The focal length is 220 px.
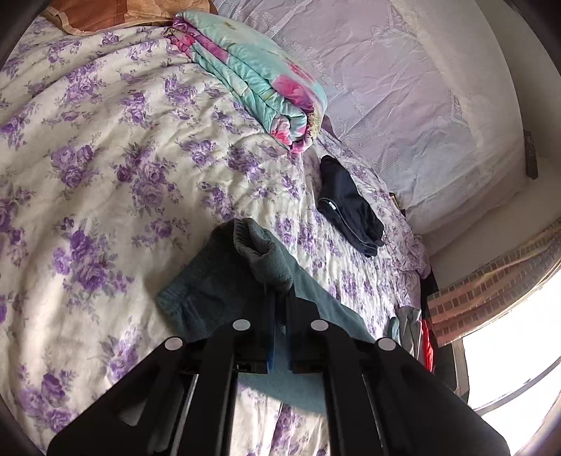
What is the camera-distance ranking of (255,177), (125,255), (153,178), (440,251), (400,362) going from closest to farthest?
(400,362) < (125,255) < (153,178) < (255,177) < (440,251)

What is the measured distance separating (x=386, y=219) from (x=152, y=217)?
866 millimetres

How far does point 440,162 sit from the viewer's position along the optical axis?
706 millimetres

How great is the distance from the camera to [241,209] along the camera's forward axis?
0.802 feet

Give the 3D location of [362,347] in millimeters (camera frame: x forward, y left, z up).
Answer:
(69, -32, -45)

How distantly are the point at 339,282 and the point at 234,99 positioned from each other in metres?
0.402

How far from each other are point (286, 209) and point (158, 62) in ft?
1.066

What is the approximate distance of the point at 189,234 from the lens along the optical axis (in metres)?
0.179

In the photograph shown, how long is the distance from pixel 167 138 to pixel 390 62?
80.7cm

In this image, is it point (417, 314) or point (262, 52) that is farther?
point (417, 314)

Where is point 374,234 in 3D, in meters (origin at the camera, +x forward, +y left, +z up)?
(0.574, -0.275, -0.014)

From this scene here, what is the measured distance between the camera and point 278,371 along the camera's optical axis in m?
0.163

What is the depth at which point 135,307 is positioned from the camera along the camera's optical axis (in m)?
0.113

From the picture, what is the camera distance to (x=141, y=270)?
129 mm

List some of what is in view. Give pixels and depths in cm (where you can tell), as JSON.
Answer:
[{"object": "pants", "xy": [217, 284], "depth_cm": 16.5}, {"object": "window", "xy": [519, 368]}]

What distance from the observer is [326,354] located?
0.063 m

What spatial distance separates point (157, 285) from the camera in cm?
13.5

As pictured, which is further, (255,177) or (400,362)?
(255,177)
